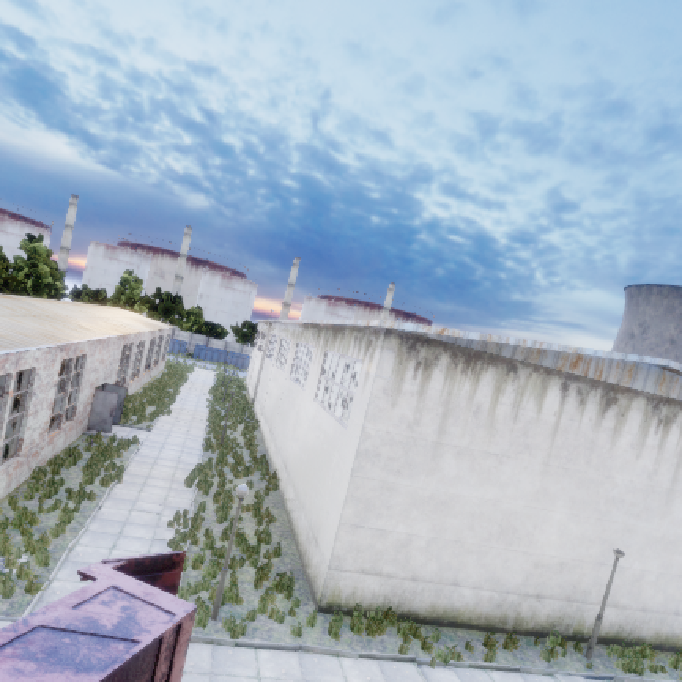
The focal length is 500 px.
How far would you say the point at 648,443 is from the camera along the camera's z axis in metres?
15.3

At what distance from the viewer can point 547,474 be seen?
47.8 feet

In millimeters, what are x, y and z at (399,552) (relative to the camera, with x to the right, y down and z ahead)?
(1619, 5963, 13635)

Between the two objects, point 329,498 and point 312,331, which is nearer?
point 329,498

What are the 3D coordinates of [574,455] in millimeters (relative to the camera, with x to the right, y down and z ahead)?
(6836, 3462, 14748)

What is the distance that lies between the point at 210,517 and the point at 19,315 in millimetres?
12164

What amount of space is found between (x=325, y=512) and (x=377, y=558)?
209 centimetres

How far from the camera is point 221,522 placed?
17573 mm

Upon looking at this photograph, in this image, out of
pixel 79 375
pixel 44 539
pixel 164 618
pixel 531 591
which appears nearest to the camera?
pixel 164 618

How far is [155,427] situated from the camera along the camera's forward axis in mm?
29540

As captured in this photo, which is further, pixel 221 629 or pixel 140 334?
pixel 140 334

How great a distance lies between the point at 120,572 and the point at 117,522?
9751 millimetres

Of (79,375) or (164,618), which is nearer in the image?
(164,618)

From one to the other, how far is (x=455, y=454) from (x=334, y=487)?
142 inches

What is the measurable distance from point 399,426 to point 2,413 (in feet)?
38.4

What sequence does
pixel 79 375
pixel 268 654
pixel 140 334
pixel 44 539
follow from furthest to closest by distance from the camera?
pixel 140 334, pixel 79 375, pixel 44 539, pixel 268 654

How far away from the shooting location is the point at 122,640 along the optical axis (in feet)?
19.0

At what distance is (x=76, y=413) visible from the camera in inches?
895

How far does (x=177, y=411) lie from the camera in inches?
1404

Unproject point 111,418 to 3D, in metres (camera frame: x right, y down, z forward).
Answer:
(-12.00, 4.14, 25.64)

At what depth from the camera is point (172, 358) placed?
73030 mm

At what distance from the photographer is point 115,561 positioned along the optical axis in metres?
7.63

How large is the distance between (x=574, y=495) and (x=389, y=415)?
636 centimetres
